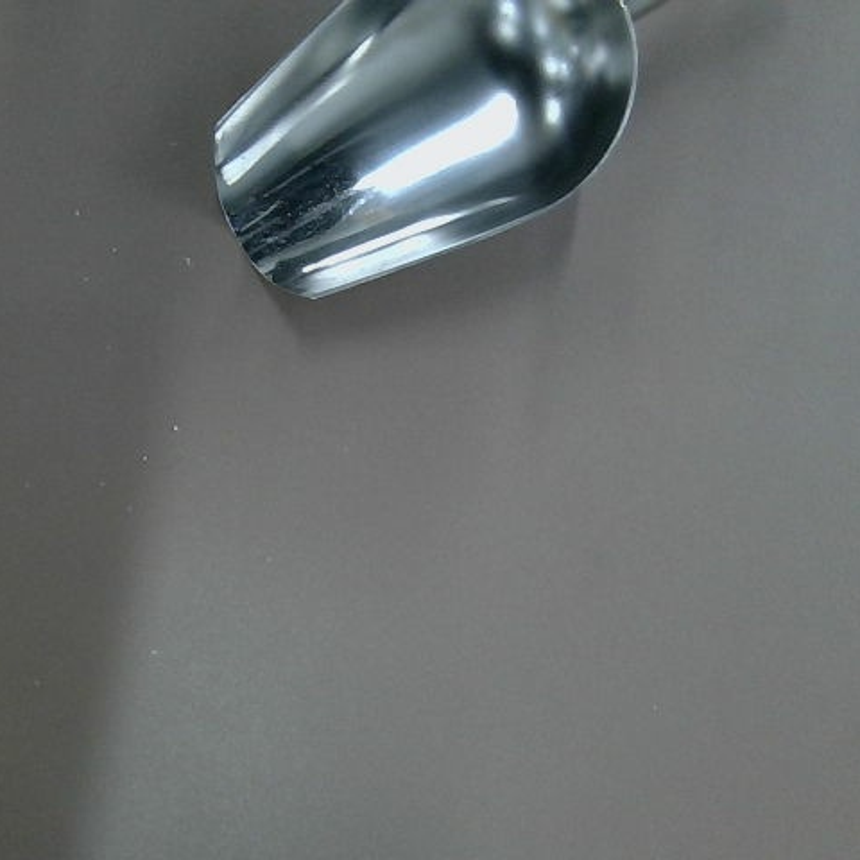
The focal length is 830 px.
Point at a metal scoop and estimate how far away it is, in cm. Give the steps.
Pixel: (420, 126)
Edge pixels: (218, 190), (634, 39)
Span in the image = √((634 - 218)² + (190 - 39)²) = 443 px
True span ≈ 14.8 cm
Distance from the camera = focal length · true span / span in the image = 830 · 14.8 / 443 = 27.7 cm
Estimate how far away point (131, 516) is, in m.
0.318
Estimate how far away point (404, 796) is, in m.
0.330
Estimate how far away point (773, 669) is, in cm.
33.2
